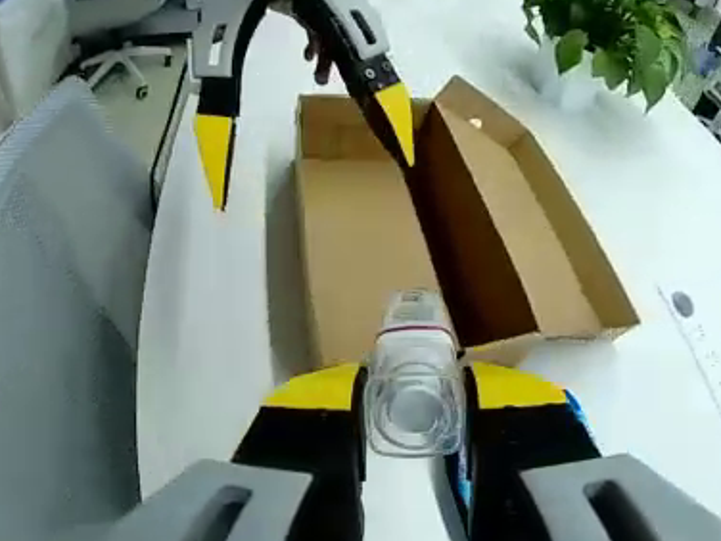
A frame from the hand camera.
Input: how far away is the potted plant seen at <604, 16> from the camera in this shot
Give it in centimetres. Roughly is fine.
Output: about 44 cm
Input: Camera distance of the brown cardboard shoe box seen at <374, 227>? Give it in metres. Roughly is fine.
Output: about 0.42 m
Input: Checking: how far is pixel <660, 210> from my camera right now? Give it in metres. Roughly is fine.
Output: about 0.49 m
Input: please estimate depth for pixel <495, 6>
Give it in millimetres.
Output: about 944 mm
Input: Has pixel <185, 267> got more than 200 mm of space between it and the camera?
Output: yes
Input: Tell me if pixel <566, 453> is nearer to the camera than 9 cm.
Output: yes
